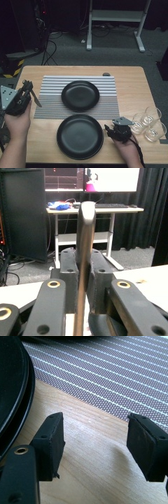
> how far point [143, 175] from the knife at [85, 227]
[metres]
2.48 metres
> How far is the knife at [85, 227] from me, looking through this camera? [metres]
0.08 metres
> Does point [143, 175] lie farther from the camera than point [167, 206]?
yes
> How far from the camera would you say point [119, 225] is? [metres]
2.35 metres
